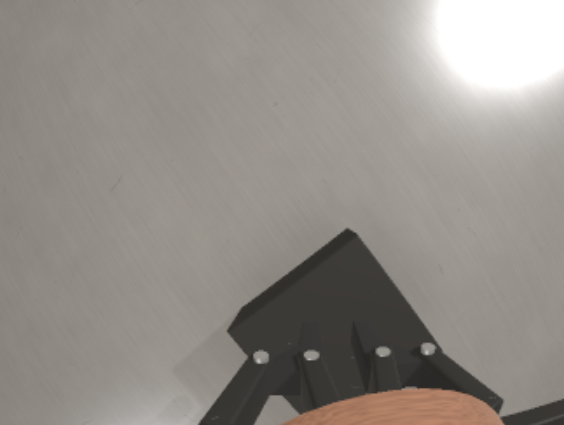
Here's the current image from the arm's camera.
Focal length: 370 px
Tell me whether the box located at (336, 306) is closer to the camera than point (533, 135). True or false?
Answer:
true
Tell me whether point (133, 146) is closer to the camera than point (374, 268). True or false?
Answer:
false
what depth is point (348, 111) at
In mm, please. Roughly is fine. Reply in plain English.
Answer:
Point (348, 111) is at a depth of 193 millimetres.
